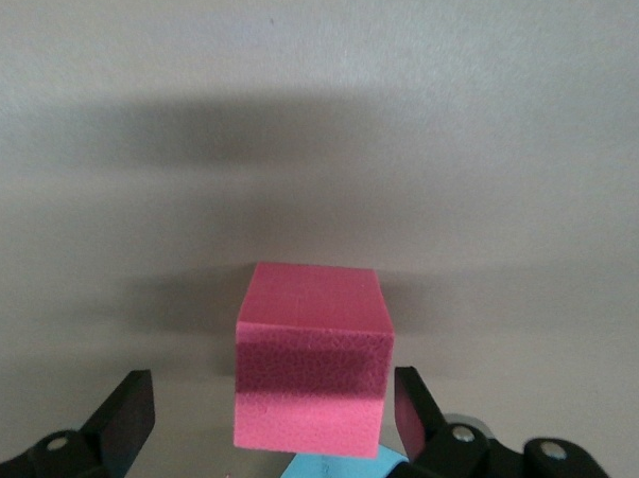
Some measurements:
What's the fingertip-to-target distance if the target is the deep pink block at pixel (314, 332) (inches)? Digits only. 1.1
